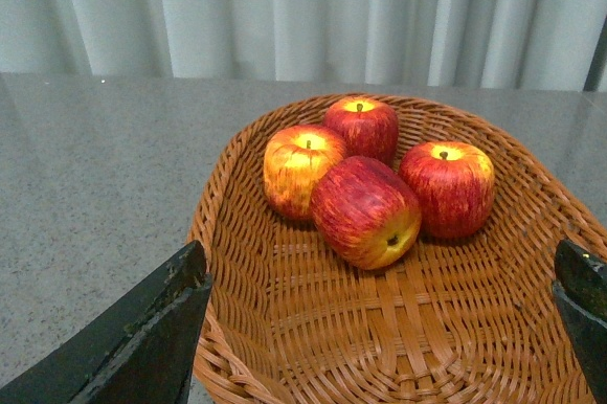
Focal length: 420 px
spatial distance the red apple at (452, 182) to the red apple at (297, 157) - 0.11 metres.
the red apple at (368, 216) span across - 0.07 metres.
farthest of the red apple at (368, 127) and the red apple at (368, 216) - The red apple at (368, 127).
